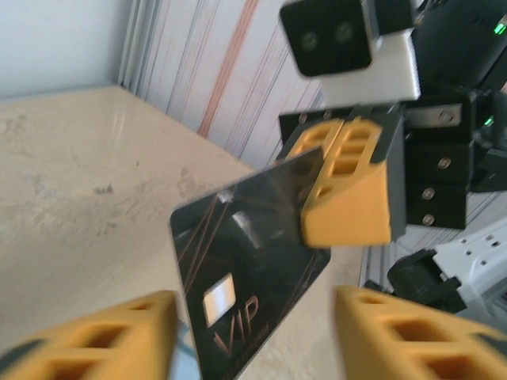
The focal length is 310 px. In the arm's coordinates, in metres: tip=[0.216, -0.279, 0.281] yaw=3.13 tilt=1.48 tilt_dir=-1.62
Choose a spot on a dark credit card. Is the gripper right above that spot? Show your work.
Dark credit card: pixel (238, 277)
Spot straight below the gripper: (252, 300)
Offset right in the picture ≈ -0.007 m
Offset up in the picture ≈ 0.001 m
Picture right, in the arm's axes = (cos(yaw), sin(yaw)) = (cos(3.13), sin(3.13)) = (-1.000, 0.012)
Picture up, in the arm's axes = (-sin(yaw), cos(yaw)) = (-0.012, -1.000)
Move = offset right × picture right + offset up × picture up = -0.007 × (-1.000, 0.012) + 0.001 × (-0.012, -1.000) = (0.007, -0.001) m
New position = tip + move = (0.216, -0.279) + (0.007, -0.001) = (0.223, -0.280) m
Length of the move = √(0.007² + (-0.001)²) = 0.007 m
Lined up (within 0.02 m)? 0.007 < 0.02, so yes
